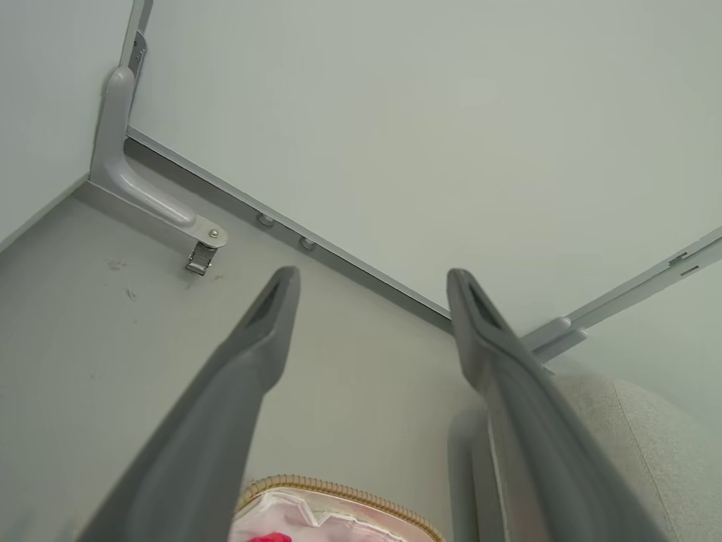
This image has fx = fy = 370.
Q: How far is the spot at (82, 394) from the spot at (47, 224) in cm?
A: Approximately 26.0 centimetres.
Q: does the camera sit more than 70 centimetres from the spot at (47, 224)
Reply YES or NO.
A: NO
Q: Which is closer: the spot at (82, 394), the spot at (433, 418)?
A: The closer one is the spot at (82, 394).
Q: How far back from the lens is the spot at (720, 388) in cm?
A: It's roughly 97.3 centimetres from the lens.
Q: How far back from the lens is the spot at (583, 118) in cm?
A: I'd say 52.4 centimetres.
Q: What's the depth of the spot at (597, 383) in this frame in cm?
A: Its depth is about 56.6 centimetres.
